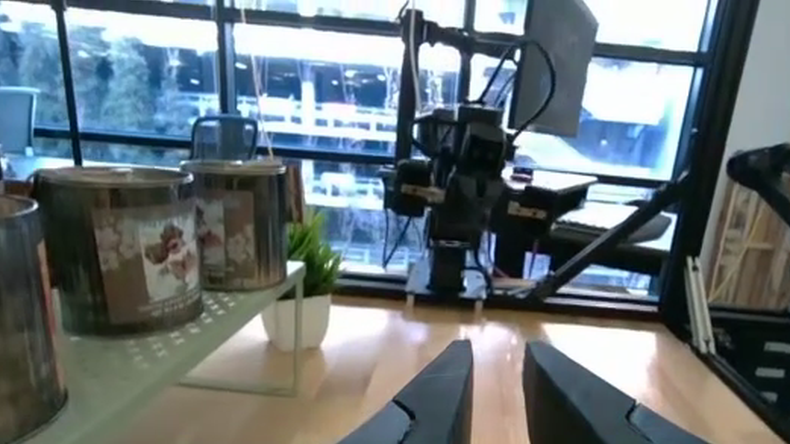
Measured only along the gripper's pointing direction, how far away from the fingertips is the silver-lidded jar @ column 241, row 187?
~260 millimetres
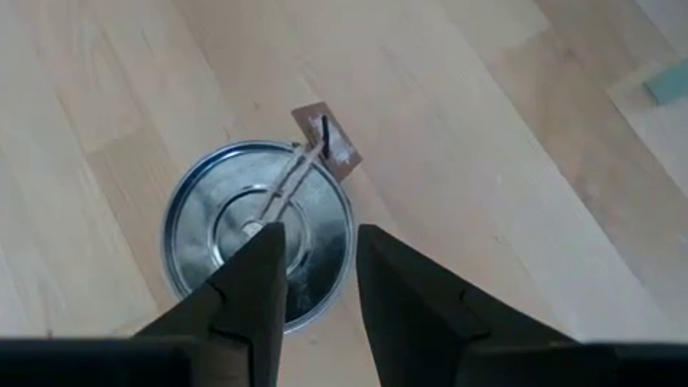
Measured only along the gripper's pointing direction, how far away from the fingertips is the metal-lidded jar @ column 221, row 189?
~76 millimetres
